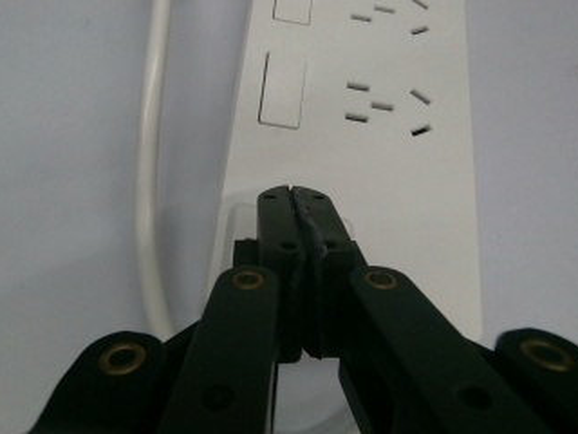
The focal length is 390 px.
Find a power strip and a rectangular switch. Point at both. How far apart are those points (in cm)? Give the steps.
Power strip: at (396, 170), depth ≈ 13.1 cm
Rectangular switch: at (284, 89), depth ≈ 13.5 cm
Gap in the image plane ≈ 4.7 cm
Depth gap = 13.5 - 13.1 = 0.4 cm
Distance = √(gap in the image plane² + depth gap²) = √(4.7² + 0.4²) = 4.7 cm
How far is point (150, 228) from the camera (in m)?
0.122
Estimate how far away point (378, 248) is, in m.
0.122
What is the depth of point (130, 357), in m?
0.060
